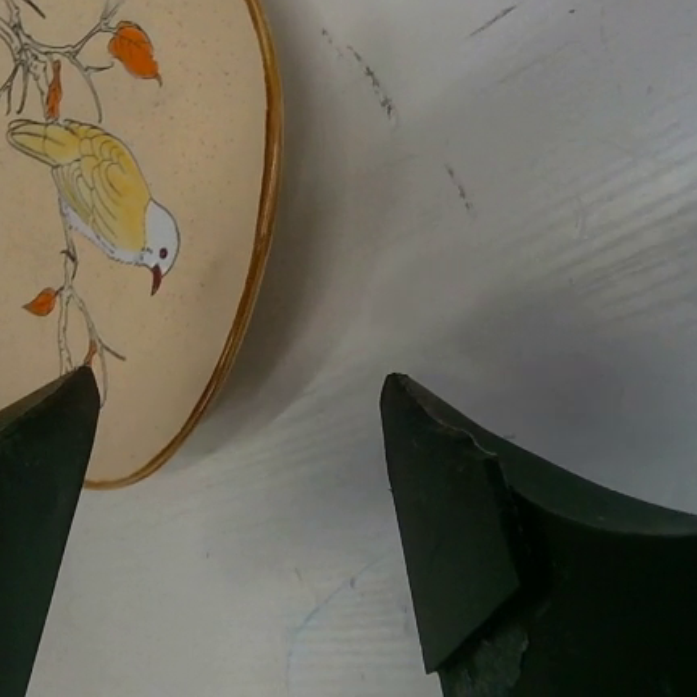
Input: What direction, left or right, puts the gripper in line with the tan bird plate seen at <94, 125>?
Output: Left, no doubt.
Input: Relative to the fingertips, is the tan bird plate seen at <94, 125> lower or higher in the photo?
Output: In the photo, the tan bird plate seen at <94, 125> appears higher than the fingertips.
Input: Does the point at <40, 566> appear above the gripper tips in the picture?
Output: No.
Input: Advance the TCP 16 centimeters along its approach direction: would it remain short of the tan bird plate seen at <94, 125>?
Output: No.
